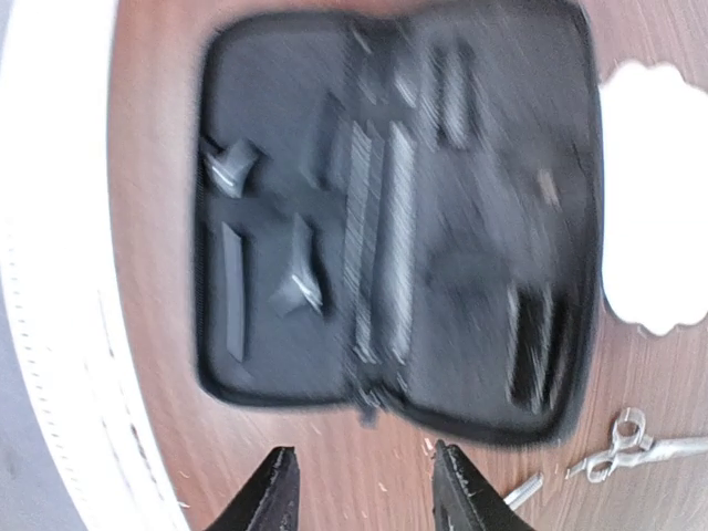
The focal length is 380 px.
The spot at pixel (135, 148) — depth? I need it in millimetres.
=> 193 mm or so.
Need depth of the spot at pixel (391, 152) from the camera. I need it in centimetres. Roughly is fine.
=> It's roughly 18 cm from the lens.
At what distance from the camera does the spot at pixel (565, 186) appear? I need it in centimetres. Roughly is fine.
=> Its depth is about 13 cm.
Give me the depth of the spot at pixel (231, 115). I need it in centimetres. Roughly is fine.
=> The spot at pixel (231, 115) sits about 18 cm away.
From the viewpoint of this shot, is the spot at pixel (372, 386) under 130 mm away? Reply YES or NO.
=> NO
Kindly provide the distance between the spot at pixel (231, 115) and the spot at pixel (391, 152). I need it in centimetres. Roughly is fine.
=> The distance is about 9 cm.
